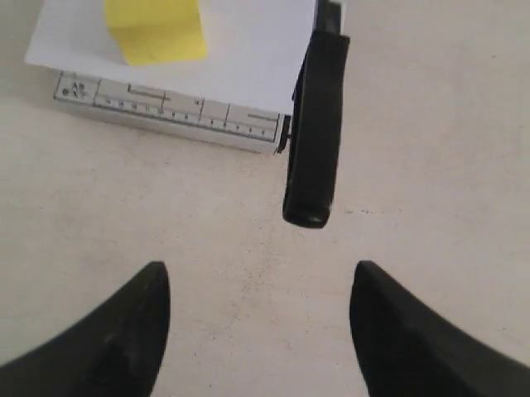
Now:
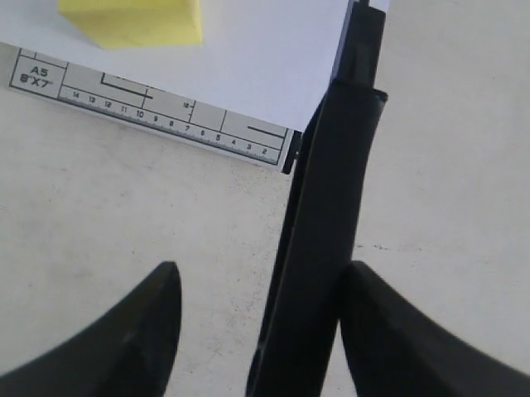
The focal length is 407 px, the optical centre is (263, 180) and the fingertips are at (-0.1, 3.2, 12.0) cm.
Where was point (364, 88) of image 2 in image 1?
[334, 35]
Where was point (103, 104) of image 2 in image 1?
[130, 107]
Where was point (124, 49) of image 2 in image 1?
[145, 65]
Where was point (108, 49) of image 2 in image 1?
[133, 66]
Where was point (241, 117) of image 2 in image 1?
[241, 107]
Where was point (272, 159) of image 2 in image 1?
[270, 137]
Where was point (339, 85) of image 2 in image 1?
[317, 35]
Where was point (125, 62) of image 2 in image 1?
[146, 74]
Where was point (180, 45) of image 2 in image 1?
[189, 58]
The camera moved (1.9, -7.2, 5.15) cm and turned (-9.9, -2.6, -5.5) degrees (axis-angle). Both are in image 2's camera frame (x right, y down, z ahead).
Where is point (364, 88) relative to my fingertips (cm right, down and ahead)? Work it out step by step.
Same point in image 1: (334, 35)
Lens distortion: small
Corrected for the turn = (334, 35) rotated by (9.9, 2.6, 5.5) degrees = (378, -43)
Shift in y = -43 − 88 = -131 px
Pixels from centre = -43 − 180 = -223 px
Depth = (focal length × move down − pixels from centre × move ahead) ÷ shift = (407 × (-7.2) − (-223) × 5.15) ÷ (-131) = (-2930.4 − (-1148.45)) ÷ (-131) = -1781.95 ÷ (-131) = 13.6 cm
Right of the camera = (x − centre x) × depth ÷ focal length = (364 − 263) × 13.6 ÷ 407 = 3.4 cm
Down from the camera = (y − centre y) × depth ÷ focal length = (88 − 180) × 13.6 ÷ 407 = -3.1 cm
From the fingertips = (right, down, depth) − fingertips = (3.4, -3.1, 13.6) − (-0.1, 3.2, 12.0) = (3.5, -6.3, 1.6) cm
If I closed now, would that point be between the fingertips? no
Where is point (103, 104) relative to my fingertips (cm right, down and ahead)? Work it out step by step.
Same point in image 1: (130, 107)
Lens distortion: small
Corrected for the turn = (130, 107) rotated by (9.9, 2.6, 5.5) degrees = (155, 21)
Shift in y = 21 − 104 = -83 px
Pixels from centre = 21 − 180 = -159 px
Depth = (focal length × move down − pixels from centre × move ahead) ÷ shift = (407 × (-7.2) − (-159) × 5.15) ÷ (-83) = (-2930.4 − (-818.85)) ÷ (-83) = -2111.55 ÷ (-83) = 25.4 cm
Right of the camera = (x − centre x) × depth ÷ focal length = (103 − 263) × 25.4 ÷ 407 = -10.0 cm
Down from the camera = (y − centre y) × depth ÷ focal length = (104 − 180) × 25.4 ÷ 407 = -4.7 cm
From the fingertips = (right, down, depth) − fingertips = (-10.0, -4.7, 25.4) − (-0.1, 3.2, 12.0) = (-9.9, -7.9, 13.4) cm
If I closed now, would that point be between the fingertips? no
